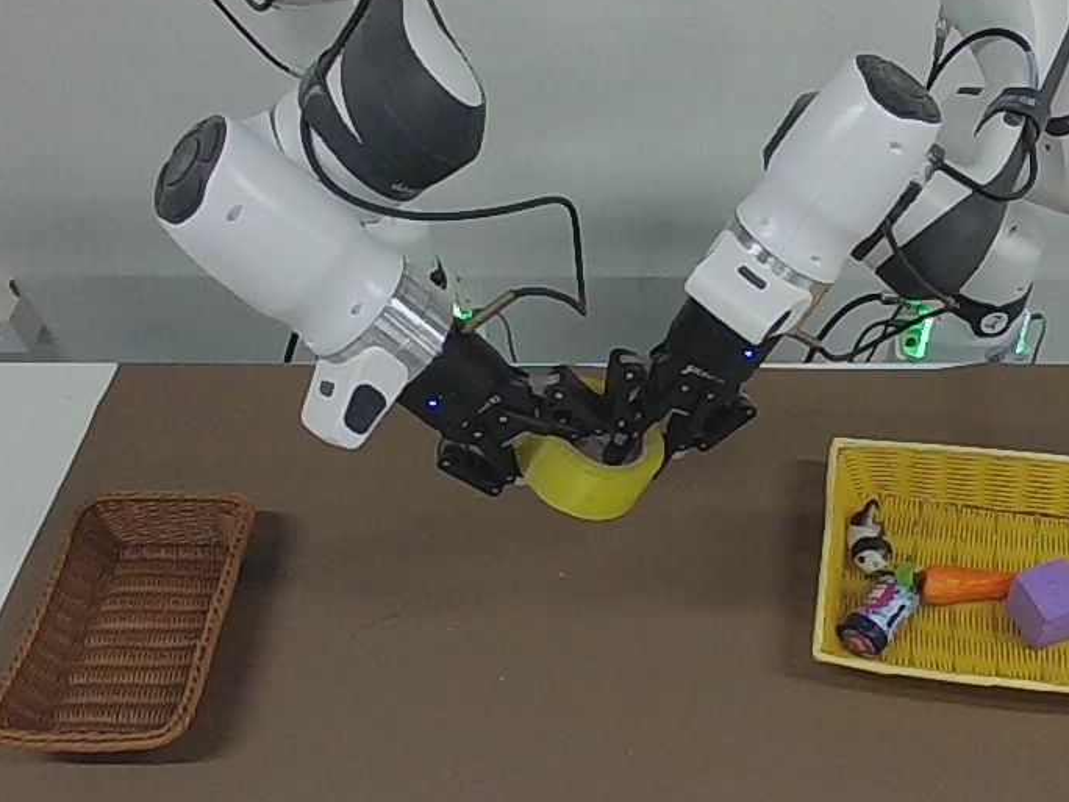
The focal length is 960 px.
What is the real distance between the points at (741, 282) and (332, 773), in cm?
60.9
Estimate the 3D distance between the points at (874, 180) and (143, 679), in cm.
83.0
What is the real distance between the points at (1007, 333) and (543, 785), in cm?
89.0
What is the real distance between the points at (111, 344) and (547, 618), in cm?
153.7
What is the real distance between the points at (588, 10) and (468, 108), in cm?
105.7
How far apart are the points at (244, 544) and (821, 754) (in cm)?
64.0
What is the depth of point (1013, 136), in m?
0.719
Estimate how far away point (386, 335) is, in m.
0.611
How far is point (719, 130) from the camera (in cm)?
166.4
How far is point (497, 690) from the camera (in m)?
0.970
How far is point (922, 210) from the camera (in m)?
0.689
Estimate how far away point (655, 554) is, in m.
1.073
